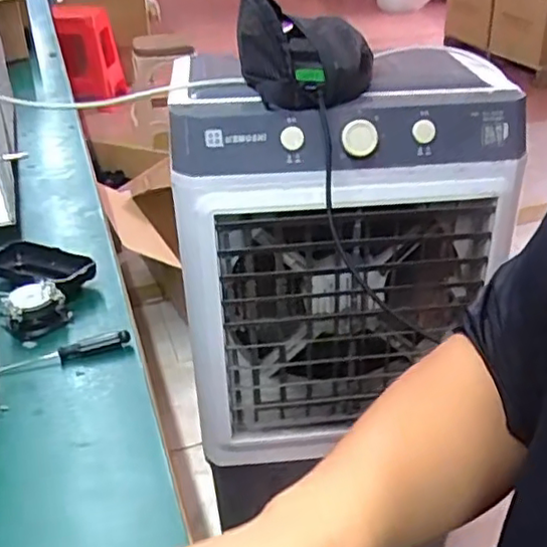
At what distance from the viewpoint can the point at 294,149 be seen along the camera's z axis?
701 millimetres

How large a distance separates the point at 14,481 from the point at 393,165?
0.48 m

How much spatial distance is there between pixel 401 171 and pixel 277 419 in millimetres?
403

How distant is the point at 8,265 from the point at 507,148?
55.4cm

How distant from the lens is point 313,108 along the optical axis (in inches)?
27.37

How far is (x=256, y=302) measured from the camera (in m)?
0.81

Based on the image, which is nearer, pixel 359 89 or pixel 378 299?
pixel 359 89

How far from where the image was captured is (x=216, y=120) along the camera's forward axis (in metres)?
0.71

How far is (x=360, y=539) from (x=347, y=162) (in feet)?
1.54

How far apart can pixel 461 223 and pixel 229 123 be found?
30.0 cm

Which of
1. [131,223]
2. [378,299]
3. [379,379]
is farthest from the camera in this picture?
[131,223]

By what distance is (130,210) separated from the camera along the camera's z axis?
1.84 metres

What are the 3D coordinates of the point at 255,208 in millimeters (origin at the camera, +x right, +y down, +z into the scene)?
(-19, -73, 727)

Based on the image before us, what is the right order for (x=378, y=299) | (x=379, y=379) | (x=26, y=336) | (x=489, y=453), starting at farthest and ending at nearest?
(x=379, y=379)
(x=378, y=299)
(x=26, y=336)
(x=489, y=453)

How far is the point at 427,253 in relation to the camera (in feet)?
2.60

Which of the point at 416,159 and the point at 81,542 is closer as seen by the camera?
the point at 81,542

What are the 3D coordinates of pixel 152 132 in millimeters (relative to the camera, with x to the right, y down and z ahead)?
(-530, -621, 2852)

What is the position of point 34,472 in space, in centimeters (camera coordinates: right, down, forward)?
(-16.9, 14.1, 47.1)

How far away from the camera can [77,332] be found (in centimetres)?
59.6

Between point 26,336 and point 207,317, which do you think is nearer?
point 26,336

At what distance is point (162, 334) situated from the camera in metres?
1.84

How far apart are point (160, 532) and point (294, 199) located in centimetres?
39.9

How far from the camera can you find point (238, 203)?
2.365ft
